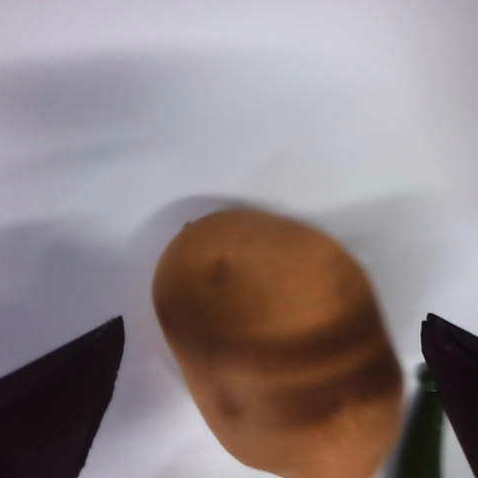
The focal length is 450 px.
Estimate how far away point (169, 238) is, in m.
0.18
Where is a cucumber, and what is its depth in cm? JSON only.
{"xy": [422, 428], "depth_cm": 10.1}
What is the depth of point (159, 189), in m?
0.18
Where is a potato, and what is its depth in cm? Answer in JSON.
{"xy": [278, 344], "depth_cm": 12.3}
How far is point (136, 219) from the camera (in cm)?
17.8
